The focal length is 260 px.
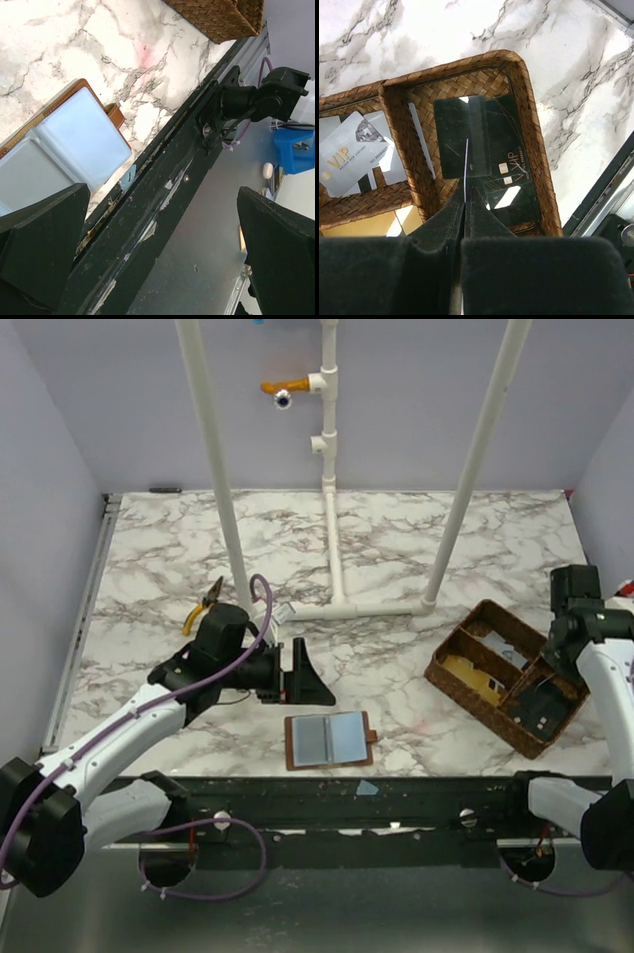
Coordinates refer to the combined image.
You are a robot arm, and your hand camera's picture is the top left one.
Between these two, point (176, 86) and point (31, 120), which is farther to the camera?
point (176, 86)

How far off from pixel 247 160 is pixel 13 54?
1.872 feet

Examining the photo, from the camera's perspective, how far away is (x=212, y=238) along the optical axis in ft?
1.78

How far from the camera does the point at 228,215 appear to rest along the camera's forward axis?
597mm

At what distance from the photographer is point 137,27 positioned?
0.32 metres

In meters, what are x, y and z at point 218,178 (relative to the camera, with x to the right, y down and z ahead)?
(0.130, 0.044, 0.536)

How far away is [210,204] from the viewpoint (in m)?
0.52

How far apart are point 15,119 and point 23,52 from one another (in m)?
0.06

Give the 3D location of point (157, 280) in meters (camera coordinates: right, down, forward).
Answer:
(0.001, 0.195, 0.403)

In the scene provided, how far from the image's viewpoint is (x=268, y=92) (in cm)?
40.7

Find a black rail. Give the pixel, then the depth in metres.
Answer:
[176, 151], 0.411 metres

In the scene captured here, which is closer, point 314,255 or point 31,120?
point 314,255

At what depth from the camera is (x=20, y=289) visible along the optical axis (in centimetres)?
8.6

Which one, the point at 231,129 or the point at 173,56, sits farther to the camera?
the point at 231,129

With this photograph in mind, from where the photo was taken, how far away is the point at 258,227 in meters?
0.11

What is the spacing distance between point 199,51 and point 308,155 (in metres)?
0.64

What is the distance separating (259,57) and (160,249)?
53.8 cm

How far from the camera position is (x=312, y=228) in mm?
82
